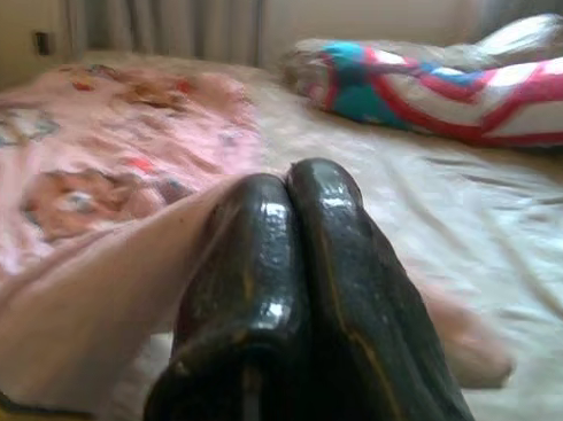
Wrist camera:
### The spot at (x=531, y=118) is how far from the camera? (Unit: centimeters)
about 113.7 centimeters

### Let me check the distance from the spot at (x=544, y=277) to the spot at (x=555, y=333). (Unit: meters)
about 0.145 meters

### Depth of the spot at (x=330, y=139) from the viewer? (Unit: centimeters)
about 115.4 centimeters

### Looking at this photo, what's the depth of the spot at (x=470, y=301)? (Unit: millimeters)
about 697 millimeters

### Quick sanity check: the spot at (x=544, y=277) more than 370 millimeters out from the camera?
yes

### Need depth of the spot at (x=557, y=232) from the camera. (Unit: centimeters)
about 91.7 centimeters

